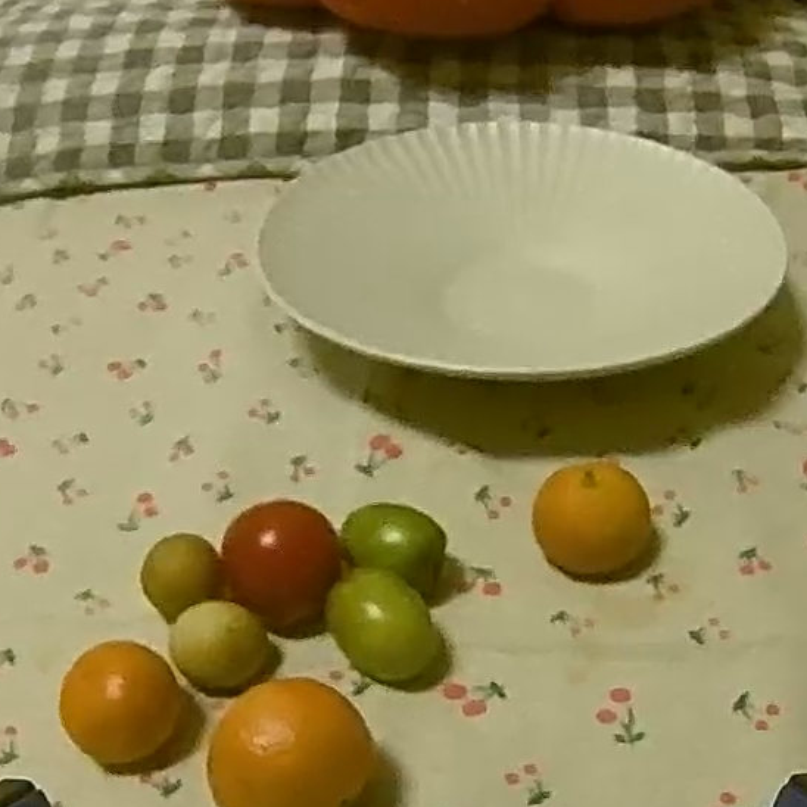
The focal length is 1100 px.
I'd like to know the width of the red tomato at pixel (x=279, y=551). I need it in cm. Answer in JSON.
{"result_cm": 3.5}

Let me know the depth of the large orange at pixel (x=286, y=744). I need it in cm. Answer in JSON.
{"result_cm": 26.0}

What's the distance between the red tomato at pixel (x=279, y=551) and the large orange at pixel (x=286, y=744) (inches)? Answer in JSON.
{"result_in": 2.9}

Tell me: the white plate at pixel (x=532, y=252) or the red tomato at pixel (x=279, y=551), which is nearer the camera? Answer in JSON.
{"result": "red tomato"}

